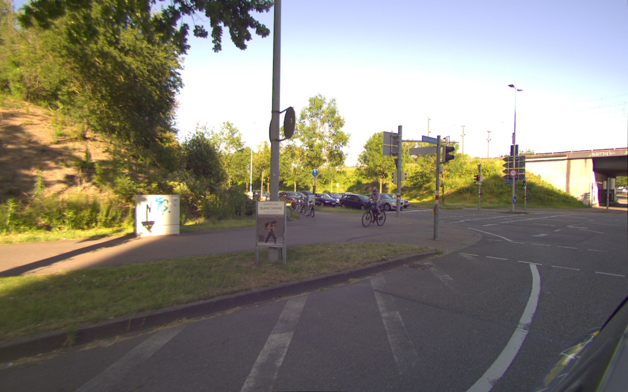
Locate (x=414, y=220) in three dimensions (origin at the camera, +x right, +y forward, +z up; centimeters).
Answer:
(591, 1829, -156)

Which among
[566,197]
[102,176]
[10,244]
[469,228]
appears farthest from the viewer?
[566,197]

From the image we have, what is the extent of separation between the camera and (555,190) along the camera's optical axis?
41.0 metres

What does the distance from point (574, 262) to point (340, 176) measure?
67285 millimetres

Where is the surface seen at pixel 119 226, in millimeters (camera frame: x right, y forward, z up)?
(-6257, 10678, -1077)

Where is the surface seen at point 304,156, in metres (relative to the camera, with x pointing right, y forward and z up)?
(-0.55, 31.63, 3.33)

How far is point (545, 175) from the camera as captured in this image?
4557 cm

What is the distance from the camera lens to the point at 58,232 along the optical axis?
869 centimetres

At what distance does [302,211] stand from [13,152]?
14282 mm

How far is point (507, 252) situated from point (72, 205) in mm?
12386

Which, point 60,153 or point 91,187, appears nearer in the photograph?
point 91,187

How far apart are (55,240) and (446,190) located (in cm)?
4906

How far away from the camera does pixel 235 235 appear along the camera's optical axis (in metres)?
9.72

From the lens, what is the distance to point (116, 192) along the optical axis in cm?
1174

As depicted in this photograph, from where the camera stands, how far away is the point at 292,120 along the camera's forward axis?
613cm

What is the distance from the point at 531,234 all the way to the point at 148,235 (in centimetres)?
1394

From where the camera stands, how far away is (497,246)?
31.8ft

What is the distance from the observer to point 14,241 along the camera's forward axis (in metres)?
7.45

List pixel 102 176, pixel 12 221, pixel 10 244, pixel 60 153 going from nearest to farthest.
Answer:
pixel 10 244 < pixel 12 221 < pixel 102 176 < pixel 60 153

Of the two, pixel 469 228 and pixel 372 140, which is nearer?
pixel 469 228

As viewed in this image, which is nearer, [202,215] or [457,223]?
[202,215]

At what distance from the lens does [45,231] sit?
9.00 m

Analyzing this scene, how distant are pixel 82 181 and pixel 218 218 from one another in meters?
5.19
